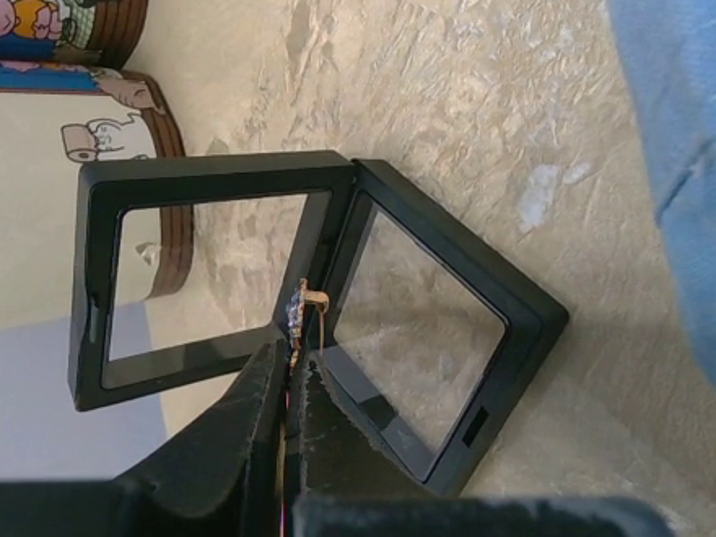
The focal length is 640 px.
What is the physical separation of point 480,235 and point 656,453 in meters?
0.059

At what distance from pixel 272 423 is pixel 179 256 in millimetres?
187

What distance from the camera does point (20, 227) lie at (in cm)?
22.5

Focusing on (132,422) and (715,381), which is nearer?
(715,381)

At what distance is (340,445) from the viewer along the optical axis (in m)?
0.089

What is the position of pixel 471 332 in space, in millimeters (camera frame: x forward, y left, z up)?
(158, -28, -16)

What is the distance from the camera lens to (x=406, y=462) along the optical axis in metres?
0.172

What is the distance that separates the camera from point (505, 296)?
139 mm

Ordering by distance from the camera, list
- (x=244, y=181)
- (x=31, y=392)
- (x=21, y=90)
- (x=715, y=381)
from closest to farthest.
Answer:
1. (x=715, y=381)
2. (x=244, y=181)
3. (x=21, y=90)
4. (x=31, y=392)

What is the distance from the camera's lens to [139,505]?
0.036m

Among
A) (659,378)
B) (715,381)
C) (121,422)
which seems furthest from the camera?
(121,422)

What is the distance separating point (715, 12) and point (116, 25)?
277 millimetres

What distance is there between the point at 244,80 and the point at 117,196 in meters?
0.107

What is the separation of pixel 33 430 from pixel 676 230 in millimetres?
339

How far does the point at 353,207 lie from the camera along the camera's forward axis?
0.174 m

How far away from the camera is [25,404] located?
322mm

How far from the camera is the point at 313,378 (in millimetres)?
119

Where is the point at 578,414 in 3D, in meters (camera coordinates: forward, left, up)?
(0.140, -0.047, -0.031)

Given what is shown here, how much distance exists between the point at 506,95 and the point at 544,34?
0.015 m

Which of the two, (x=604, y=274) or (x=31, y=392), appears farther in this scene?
(x=31, y=392)

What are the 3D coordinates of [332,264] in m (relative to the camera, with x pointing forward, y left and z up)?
(0.187, 0.008, 0.001)

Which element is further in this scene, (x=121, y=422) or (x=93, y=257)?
(x=121, y=422)

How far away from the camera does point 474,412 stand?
15.0cm
